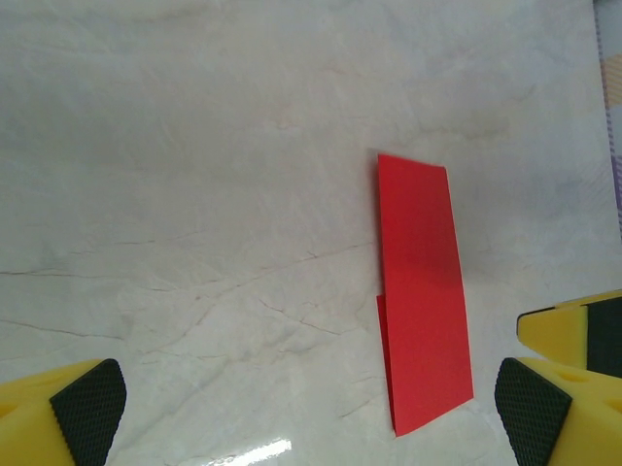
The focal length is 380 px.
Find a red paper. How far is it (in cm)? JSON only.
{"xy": [429, 368], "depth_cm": 28.3}
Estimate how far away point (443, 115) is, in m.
0.330
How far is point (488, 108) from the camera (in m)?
0.378
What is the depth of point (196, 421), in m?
0.182
